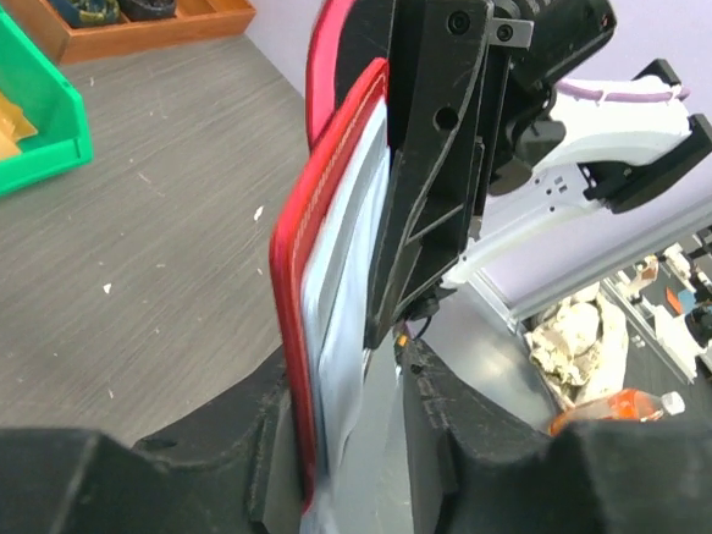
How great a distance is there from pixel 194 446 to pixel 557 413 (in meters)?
0.98

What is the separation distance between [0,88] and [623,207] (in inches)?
25.04

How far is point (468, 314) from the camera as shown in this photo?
907 millimetres

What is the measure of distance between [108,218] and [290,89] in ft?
1.45

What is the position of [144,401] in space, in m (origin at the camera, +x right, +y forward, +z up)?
(-0.195, 0.486, -0.124)

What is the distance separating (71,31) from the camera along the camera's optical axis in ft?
1.92

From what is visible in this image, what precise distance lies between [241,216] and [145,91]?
20.2cm

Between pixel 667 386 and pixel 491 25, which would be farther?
pixel 667 386

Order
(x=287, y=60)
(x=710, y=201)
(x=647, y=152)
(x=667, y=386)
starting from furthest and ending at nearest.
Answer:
1. (x=667, y=386)
2. (x=287, y=60)
3. (x=710, y=201)
4. (x=647, y=152)

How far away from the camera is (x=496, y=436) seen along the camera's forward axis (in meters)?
0.07

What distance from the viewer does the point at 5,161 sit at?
1.516ft

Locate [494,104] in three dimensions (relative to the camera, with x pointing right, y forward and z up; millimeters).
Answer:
(57, 219, 67)

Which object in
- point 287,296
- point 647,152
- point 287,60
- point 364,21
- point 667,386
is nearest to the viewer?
point 287,296

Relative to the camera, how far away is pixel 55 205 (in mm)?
524

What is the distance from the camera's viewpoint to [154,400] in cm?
49.4

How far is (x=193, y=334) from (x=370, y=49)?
43.4 centimetres

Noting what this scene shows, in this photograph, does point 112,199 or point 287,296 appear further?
point 112,199

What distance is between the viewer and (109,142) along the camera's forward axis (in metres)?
0.60

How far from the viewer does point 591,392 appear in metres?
0.96

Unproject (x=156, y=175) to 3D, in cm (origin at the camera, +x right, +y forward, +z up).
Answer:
(-23.4, 62.4, 10.7)

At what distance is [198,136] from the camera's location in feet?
2.29

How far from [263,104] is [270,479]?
31.93 inches

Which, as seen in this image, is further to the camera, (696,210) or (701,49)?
(696,210)
